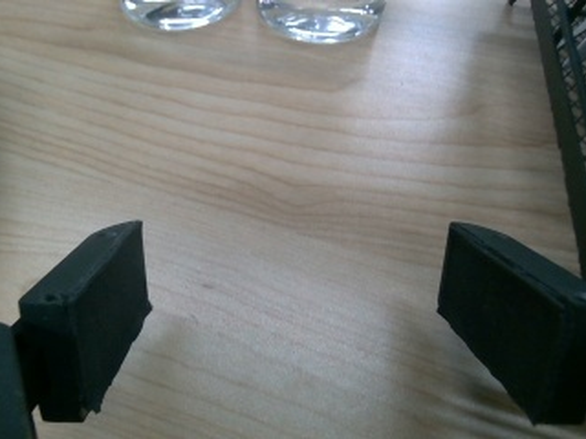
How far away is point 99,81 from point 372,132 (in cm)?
11.8

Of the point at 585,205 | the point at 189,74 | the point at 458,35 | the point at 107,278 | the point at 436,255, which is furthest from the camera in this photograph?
the point at 458,35

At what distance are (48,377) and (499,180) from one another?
14.5 centimetres

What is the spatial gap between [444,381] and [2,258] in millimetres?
133

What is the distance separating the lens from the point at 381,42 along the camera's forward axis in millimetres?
191

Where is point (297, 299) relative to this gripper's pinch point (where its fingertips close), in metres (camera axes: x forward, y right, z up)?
(0.003, 0.002, -0.016)

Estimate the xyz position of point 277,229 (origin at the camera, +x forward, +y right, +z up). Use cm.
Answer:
(12.8, -0.5, -0.3)

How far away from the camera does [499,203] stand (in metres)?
0.14

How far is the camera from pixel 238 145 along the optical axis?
149mm

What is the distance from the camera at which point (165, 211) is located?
13.0cm

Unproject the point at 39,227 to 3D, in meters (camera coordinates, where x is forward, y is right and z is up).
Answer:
(0.124, -0.083, -0.003)

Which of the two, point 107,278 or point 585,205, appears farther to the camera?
point 585,205

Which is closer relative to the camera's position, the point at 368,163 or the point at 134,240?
the point at 134,240

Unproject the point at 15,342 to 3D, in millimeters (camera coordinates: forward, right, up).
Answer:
(57, -42, -19)

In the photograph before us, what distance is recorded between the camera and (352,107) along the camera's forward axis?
0.16 meters

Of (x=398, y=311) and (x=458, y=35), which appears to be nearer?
(x=398, y=311)

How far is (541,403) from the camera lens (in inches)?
2.63

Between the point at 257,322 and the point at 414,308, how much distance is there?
4.5 centimetres

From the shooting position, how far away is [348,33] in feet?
0.61

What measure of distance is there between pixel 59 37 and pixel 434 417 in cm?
22.0

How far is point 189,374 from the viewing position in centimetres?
10.2

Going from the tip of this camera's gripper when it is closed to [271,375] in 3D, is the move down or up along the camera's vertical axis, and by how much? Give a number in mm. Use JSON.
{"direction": "down", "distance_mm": 34}

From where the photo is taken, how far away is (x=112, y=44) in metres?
0.18

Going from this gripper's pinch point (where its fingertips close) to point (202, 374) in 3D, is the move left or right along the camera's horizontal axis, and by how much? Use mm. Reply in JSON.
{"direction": "left", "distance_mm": 23}

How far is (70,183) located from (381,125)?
0.387 ft

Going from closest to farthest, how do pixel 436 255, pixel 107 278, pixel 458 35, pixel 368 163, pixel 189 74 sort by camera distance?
pixel 107 278
pixel 436 255
pixel 368 163
pixel 189 74
pixel 458 35

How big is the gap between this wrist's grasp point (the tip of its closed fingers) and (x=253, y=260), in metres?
0.02
